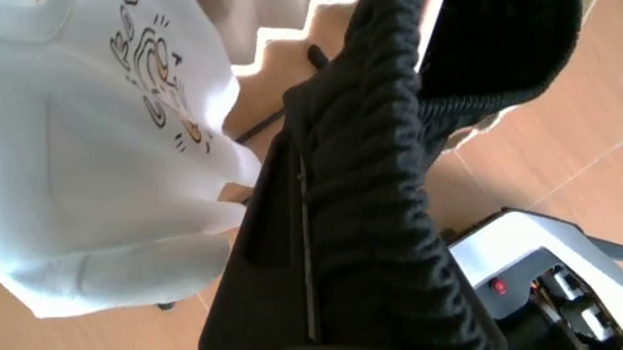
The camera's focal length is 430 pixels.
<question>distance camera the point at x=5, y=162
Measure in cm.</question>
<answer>20.9 centimeters from the camera.</answer>
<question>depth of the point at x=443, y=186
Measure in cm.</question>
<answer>About 118.8 centimeters.</answer>
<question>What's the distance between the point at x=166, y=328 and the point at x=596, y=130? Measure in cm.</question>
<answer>roughly 132.6 centimeters</answer>
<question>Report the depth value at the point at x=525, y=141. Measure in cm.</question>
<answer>Roughly 120.6 centimeters from the viewpoint.</answer>
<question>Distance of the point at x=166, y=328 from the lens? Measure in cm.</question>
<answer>The point at x=166, y=328 sits about 117.8 centimeters away.</answer>
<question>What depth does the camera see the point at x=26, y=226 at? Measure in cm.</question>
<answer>The point at x=26, y=226 sits about 22.2 centimeters away.</answer>
